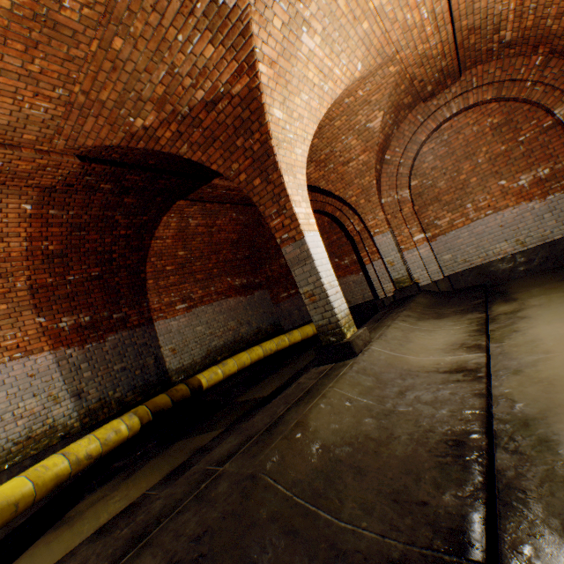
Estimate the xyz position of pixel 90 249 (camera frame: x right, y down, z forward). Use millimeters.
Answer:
(-4118, -691, 6059)

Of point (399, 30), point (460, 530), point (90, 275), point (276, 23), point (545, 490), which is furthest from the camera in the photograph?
point (90, 275)

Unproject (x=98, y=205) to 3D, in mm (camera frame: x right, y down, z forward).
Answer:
(-3698, -1534, 5676)

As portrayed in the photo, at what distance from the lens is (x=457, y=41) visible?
5289 millimetres

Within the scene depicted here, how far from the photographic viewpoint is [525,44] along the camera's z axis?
5.40 m

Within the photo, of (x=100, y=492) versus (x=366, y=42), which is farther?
(x=366, y=42)

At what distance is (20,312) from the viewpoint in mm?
5246

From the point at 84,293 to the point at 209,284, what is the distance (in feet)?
11.1

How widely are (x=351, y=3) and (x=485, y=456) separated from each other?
513cm

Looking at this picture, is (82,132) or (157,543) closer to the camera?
(157,543)

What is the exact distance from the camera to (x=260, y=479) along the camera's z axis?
1.92m

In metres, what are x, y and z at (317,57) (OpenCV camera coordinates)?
(0.50, -3.15, 3.96)

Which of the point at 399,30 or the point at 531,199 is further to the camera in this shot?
the point at 531,199

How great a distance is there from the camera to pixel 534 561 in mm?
1274

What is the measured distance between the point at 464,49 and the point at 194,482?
8.21 metres

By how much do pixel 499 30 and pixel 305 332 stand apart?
309 inches

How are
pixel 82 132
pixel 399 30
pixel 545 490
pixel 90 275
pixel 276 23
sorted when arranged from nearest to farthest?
pixel 545 490
pixel 276 23
pixel 82 132
pixel 399 30
pixel 90 275

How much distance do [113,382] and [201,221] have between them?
4.54 m

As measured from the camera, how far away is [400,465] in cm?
195

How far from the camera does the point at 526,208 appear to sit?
6504 millimetres

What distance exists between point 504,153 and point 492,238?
1949 millimetres

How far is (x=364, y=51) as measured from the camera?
4504 millimetres

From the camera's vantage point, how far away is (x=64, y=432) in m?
5.21
